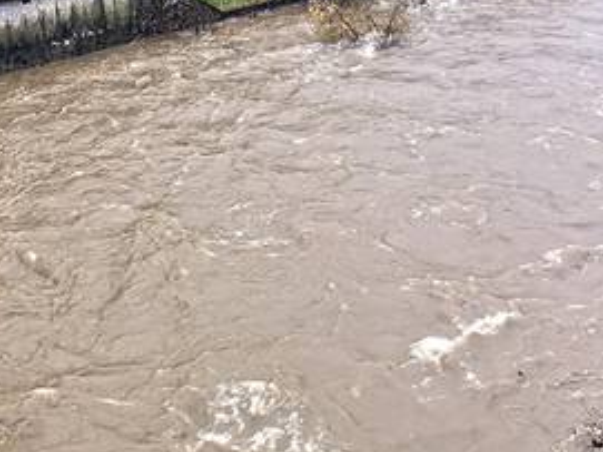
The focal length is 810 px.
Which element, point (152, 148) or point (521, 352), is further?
point (152, 148)

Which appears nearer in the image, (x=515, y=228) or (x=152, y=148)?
(x=515, y=228)

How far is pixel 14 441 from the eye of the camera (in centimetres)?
1141

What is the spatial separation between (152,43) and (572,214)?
21.9 meters

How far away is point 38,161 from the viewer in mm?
21926

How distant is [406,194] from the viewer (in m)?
21.0

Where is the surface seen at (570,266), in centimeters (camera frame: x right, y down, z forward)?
(530, 86, 1811)

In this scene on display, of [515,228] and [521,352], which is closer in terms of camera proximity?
[521,352]

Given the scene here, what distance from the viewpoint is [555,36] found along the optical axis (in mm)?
39460

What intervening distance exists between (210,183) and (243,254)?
4.17m

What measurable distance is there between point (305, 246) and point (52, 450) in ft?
27.0

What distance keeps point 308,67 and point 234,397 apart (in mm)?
22246

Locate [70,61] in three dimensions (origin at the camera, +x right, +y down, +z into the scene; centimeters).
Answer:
(-962, -689, 3265)

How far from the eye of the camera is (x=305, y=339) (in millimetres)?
14580

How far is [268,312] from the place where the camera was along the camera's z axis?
15.4 meters

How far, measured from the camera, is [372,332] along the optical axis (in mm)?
14910

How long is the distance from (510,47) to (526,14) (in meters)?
8.24

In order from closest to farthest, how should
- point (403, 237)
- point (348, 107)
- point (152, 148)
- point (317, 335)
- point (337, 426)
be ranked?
point (337, 426), point (317, 335), point (403, 237), point (152, 148), point (348, 107)

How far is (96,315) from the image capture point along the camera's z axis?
14.8 m

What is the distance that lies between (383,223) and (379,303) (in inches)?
149

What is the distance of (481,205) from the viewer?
68.2 feet

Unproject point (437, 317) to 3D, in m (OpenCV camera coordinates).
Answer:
(2.36, 1.69, 15.62)

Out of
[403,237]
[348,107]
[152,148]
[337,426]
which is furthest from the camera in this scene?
[348,107]
